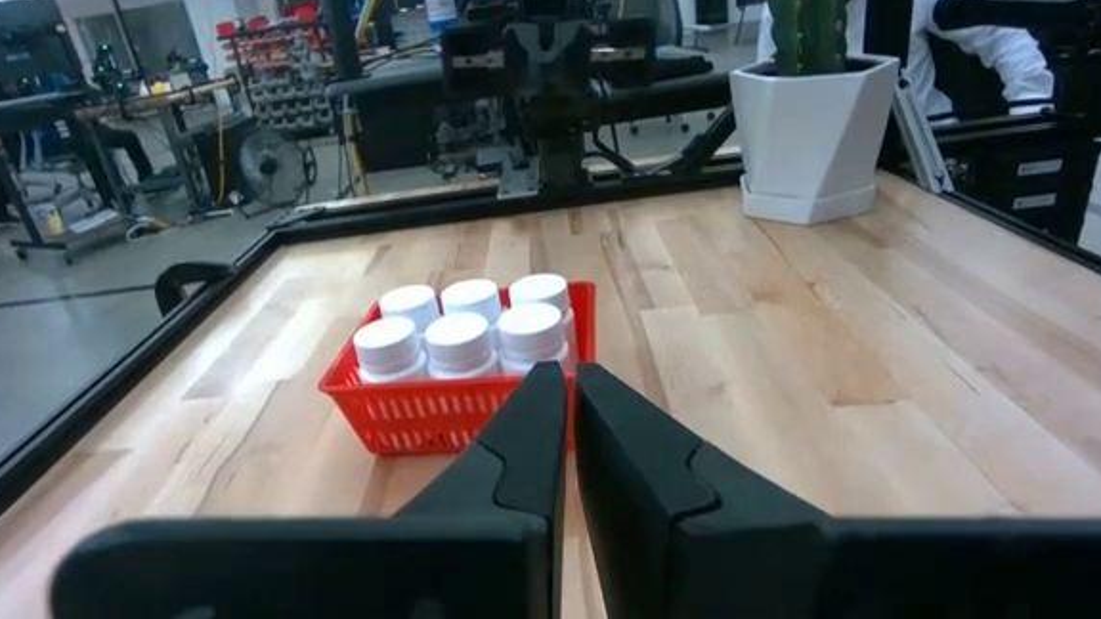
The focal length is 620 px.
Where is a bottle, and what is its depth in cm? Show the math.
Position in the image: (385, 341)
Endpoints: (357, 355), (422, 346)
Size in the image = sqrt((422 - 357)^2 + (355 - 346)^2) = 66 px
Actual size: about 3.4 cm
Distance = focal length * actual size / size in the image = 620 * 3.4 / 66 = 31.9 cm
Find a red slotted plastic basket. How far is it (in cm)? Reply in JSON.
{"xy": [423, 417], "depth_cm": 33.2}
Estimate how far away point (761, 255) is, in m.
0.517
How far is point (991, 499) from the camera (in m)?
0.270
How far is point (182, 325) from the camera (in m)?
0.540
